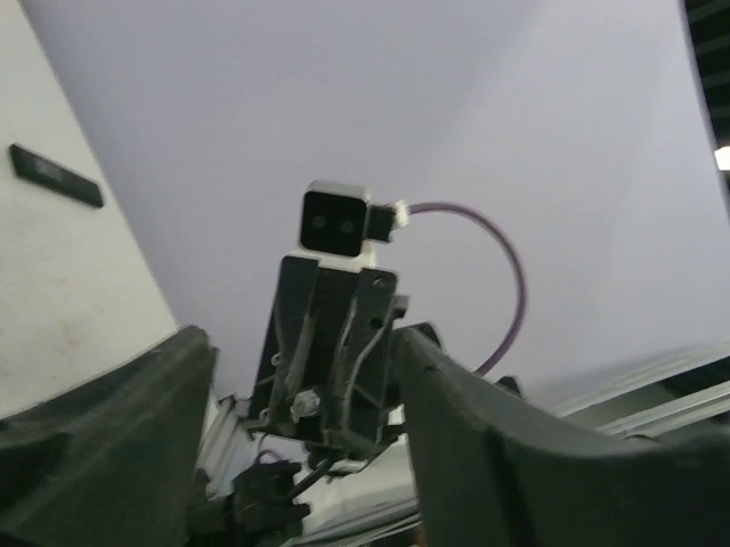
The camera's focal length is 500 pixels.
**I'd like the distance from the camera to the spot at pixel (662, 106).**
31.6 inches.

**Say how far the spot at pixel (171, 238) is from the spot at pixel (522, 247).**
22.6 inches.

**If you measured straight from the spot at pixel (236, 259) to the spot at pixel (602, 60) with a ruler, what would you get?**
25.1 inches.

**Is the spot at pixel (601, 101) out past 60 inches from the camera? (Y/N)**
N.

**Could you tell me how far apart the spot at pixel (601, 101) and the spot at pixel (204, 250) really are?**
26.0 inches.

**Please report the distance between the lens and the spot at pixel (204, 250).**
31.0 inches.

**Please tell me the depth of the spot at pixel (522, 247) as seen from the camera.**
32.8 inches.

